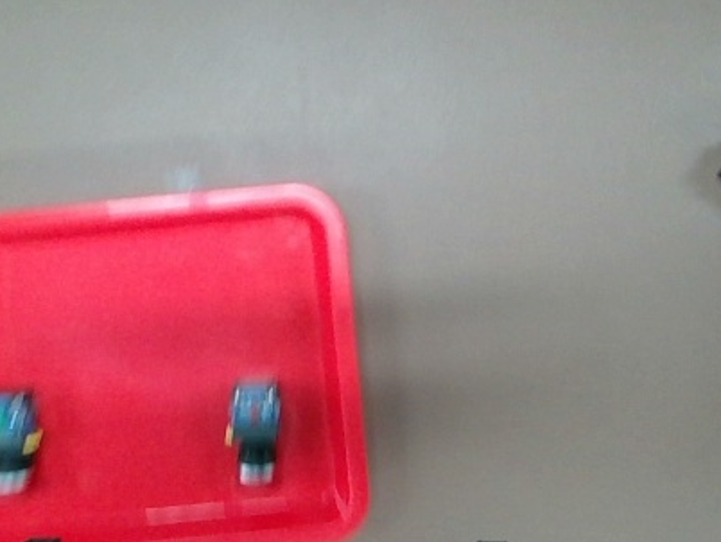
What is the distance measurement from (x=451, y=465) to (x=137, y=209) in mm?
300

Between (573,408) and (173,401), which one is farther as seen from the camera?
(573,408)

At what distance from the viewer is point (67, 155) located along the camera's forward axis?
48.1cm

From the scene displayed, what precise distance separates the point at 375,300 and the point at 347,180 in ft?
0.30

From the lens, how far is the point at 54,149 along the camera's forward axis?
480mm

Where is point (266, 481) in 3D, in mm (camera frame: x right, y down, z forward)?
(-68, 153, 496)

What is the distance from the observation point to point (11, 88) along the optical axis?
47.3 cm

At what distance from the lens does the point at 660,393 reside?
0.54 metres

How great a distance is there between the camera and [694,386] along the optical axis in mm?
546

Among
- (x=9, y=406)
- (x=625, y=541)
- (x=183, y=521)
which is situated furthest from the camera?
(x=625, y=541)

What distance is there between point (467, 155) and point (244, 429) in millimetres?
252

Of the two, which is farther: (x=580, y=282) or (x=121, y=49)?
(x=580, y=282)

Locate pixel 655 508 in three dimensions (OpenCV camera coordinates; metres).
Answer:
(0.231, 0.187, 0.553)

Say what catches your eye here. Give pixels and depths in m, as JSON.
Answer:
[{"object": "red tray", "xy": [112, 304], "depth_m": 0.495}]

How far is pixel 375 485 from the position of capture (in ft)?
1.74

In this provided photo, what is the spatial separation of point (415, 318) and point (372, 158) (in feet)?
0.40

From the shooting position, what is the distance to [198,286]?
499 millimetres

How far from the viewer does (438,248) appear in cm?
51.6
